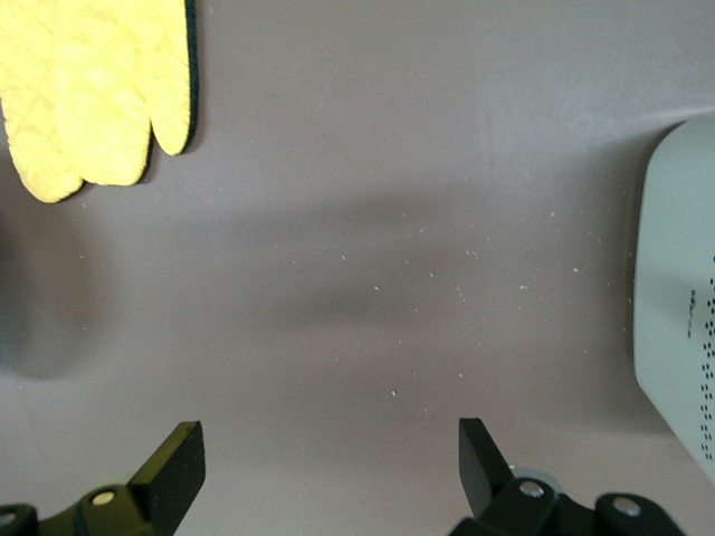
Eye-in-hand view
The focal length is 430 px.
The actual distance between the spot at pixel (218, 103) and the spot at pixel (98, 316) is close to 317 mm.
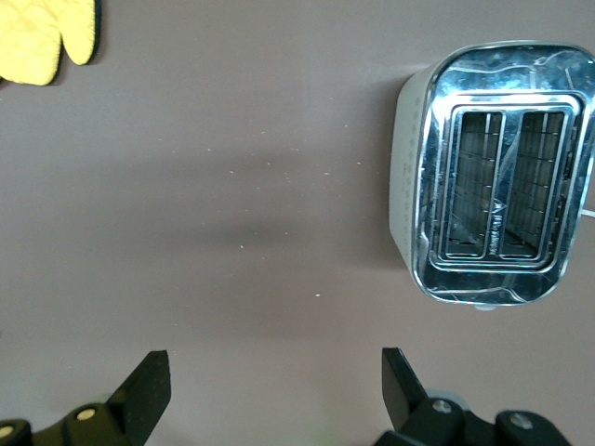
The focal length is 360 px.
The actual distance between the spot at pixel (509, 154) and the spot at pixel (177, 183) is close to 438 mm.
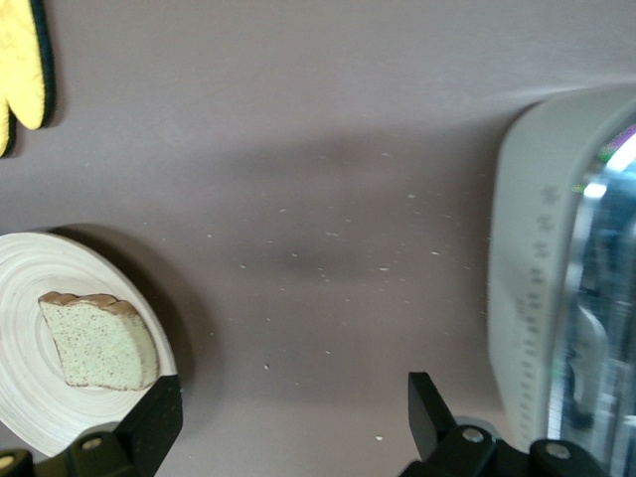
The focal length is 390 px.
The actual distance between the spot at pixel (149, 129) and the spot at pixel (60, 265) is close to 179 mm.
